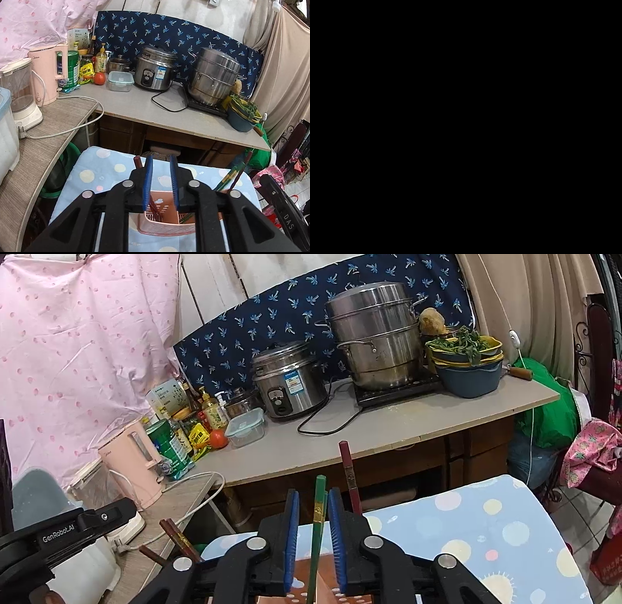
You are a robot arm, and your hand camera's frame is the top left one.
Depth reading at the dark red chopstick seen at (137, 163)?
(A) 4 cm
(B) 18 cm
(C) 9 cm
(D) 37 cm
(B) 18 cm
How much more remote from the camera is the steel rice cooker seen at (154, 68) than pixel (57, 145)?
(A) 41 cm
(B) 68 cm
(A) 41 cm
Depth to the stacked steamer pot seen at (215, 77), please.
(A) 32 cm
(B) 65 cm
(B) 65 cm
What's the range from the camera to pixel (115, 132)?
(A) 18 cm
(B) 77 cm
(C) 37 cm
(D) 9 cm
(B) 77 cm
